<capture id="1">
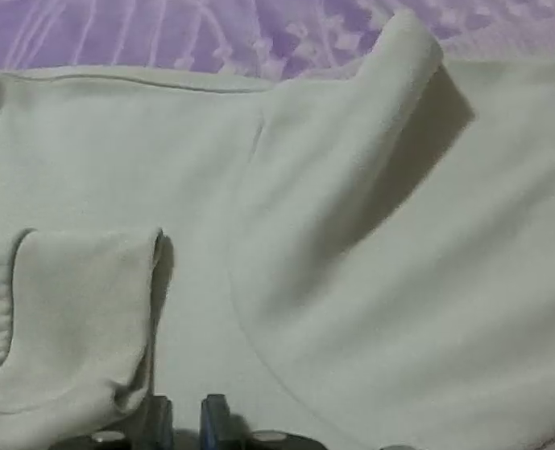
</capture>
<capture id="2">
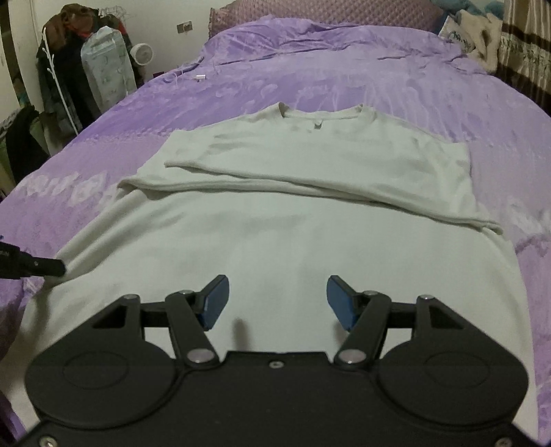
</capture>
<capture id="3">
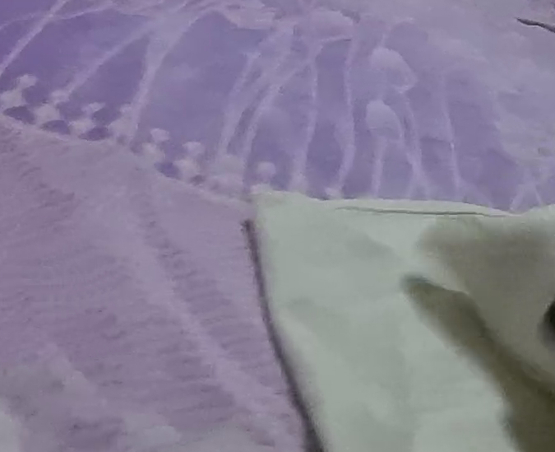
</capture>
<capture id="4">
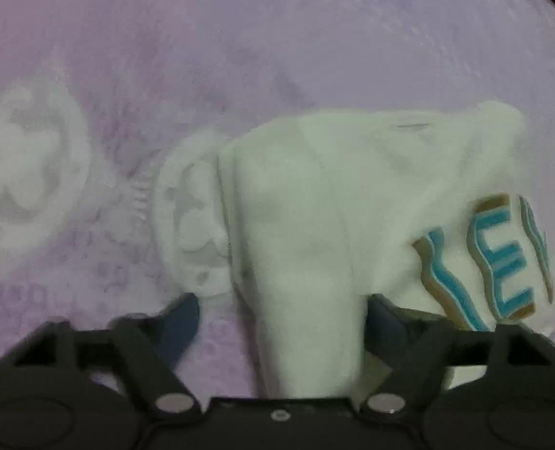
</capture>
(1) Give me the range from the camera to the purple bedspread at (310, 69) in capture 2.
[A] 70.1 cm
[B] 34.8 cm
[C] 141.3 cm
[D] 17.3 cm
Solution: A
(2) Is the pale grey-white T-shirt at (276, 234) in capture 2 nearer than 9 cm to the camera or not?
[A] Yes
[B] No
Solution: B
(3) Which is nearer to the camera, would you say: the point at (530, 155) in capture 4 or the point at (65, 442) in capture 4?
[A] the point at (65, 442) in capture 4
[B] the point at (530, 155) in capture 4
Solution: A
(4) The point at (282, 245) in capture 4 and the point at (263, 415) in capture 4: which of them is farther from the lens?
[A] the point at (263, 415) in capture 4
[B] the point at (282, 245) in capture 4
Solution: B
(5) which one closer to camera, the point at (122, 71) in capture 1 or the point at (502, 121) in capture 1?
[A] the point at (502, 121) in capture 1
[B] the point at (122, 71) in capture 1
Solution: A
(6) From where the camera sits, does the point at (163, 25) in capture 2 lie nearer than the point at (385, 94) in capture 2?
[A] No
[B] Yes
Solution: A
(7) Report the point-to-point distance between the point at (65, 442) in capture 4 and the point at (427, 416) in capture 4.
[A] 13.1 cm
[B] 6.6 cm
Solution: B
